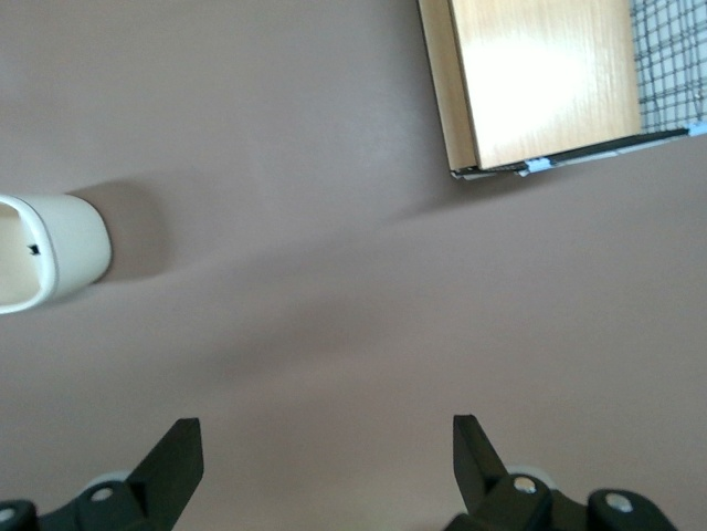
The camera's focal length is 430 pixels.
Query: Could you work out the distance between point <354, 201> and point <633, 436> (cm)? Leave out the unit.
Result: 55.2
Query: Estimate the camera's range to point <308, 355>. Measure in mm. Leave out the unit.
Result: 623
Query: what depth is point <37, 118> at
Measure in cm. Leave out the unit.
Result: 56.3
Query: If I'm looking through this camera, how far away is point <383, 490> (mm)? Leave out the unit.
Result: 665
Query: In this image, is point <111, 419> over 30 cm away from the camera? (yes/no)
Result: Yes
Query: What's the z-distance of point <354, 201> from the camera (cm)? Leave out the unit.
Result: 58.0
